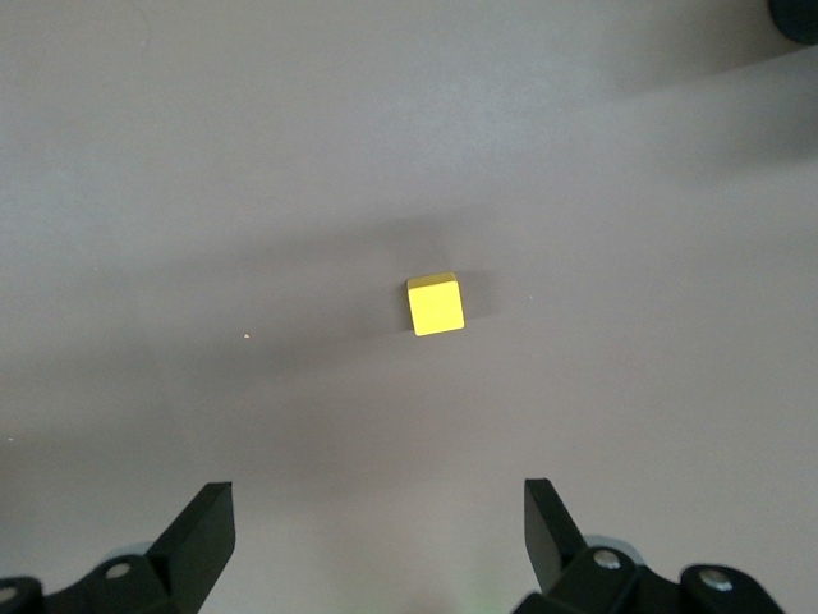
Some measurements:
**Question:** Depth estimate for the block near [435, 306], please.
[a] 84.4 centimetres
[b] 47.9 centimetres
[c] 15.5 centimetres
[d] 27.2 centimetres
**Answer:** b

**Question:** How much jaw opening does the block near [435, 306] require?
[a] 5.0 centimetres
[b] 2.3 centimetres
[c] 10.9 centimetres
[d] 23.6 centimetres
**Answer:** a

